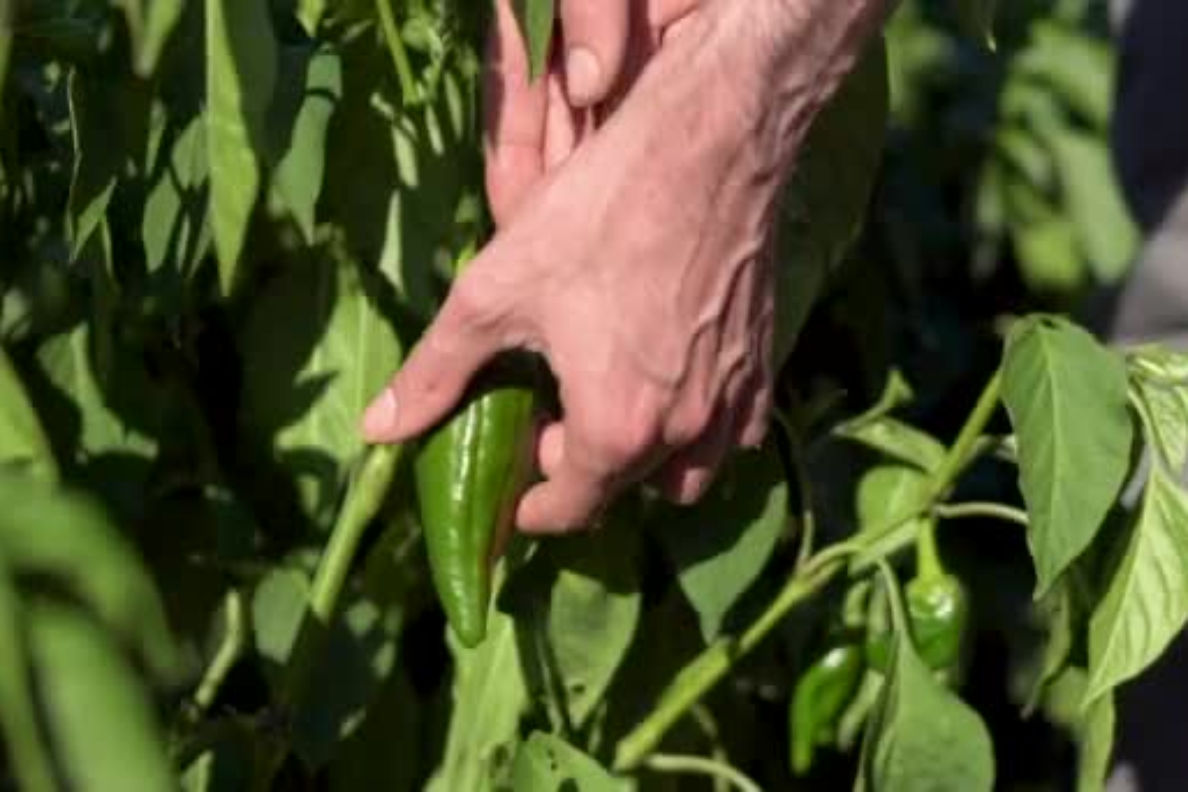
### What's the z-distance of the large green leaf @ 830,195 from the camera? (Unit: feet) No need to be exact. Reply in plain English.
Looks like 4 feet.

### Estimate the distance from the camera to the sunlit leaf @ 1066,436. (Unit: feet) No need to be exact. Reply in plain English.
The camera is 4 feet from the sunlit leaf @ 1066,436.

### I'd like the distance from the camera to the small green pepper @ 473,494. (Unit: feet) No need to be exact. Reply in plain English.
It's about 4 feet away.

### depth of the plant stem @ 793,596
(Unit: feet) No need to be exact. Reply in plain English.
Roughly 4 feet.

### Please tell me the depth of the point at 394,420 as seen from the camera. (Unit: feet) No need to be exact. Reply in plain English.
Close to 4 feet.

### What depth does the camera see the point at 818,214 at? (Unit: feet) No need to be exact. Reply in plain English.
4 feet from the camera.

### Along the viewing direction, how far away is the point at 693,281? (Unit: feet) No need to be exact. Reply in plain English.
Around 4 feet.

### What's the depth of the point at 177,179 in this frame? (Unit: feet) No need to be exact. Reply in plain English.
I'd estimate 4 feet.

